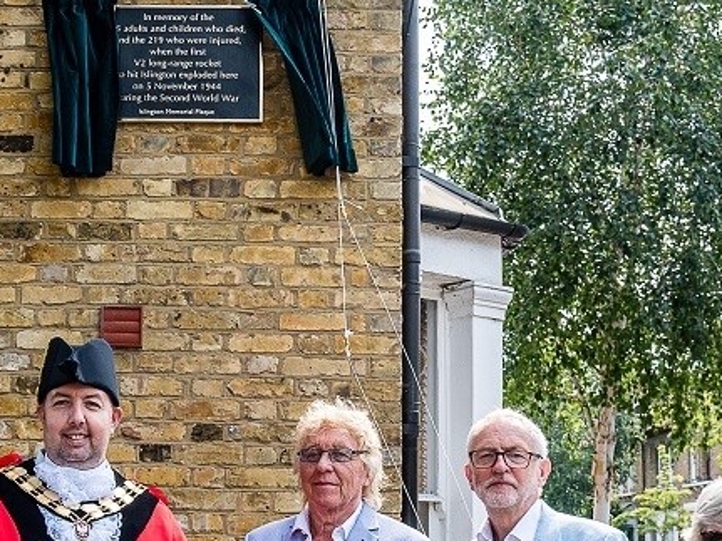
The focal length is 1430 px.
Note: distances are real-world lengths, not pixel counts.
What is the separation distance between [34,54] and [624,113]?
11665mm

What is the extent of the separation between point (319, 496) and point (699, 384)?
14572 mm

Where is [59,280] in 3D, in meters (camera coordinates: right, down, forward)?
(-1.21, 0.04, 5.72)

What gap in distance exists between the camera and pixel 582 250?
16.8 meters

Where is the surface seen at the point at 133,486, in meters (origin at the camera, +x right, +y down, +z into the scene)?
(-0.69, 0.65, 4.25)

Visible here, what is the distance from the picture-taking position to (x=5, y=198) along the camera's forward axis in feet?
19.0

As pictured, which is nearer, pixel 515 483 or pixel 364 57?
pixel 515 483

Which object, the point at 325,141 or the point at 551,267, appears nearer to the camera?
the point at 325,141

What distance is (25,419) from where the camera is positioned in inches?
221

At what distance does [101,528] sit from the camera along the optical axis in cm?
410

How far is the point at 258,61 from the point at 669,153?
37.9 ft

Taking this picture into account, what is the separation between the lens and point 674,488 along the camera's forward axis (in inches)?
1816

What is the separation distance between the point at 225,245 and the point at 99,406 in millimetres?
1762

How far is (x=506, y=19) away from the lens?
57.9ft

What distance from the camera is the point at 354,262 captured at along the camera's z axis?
5.80 m

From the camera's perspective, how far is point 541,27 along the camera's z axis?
57.2 feet

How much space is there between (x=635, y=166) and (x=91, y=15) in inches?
463

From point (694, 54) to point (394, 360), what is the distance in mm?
11865

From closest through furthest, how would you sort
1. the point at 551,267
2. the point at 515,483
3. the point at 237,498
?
the point at 515,483 → the point at 237,498 → the point at 551,267

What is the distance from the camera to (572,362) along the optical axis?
18.1 metres

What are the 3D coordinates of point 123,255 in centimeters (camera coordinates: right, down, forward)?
(-96, -6, 576)

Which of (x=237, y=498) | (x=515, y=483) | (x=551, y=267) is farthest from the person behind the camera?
(x=551, y=267)
